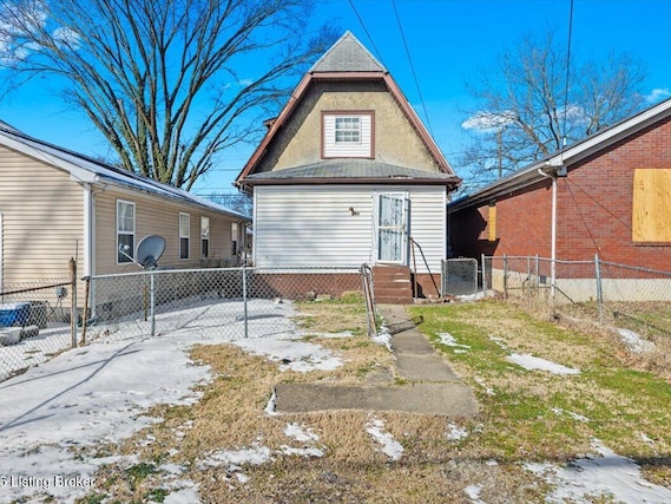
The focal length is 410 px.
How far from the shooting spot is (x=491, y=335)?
709 centimetres

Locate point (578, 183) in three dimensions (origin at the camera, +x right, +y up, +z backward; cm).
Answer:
(617, 174, -1034)

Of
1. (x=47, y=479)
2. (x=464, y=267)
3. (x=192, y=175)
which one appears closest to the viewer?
(x=47, y=479)

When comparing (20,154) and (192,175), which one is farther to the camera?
(192,175)

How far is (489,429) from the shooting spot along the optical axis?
3.58 m

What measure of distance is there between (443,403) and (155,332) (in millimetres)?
5197

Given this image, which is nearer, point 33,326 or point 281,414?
point 281,414

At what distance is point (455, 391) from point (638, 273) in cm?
874

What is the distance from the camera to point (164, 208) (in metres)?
11.9

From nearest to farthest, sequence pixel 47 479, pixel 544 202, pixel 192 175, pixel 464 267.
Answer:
pixel 47 479 < pixel 544 202 < pixel 464 267 < pixel 192 175

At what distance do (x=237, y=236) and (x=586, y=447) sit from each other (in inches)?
819

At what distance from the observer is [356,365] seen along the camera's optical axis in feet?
17.4

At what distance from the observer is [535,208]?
11.6 m

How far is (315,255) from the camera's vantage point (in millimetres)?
11796

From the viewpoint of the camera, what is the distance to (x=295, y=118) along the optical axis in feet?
40.9

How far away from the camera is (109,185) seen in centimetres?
848

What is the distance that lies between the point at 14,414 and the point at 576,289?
11.2 meters

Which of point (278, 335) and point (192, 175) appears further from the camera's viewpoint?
point (192, 175)

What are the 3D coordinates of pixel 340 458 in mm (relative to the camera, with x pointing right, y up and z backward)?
(36, -1546, -3066)

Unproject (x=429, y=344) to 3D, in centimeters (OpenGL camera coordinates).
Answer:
(151, -147, -654)

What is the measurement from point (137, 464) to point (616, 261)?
11362mm

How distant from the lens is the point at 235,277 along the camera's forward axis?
13.9 metres

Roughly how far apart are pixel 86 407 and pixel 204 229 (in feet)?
40.4
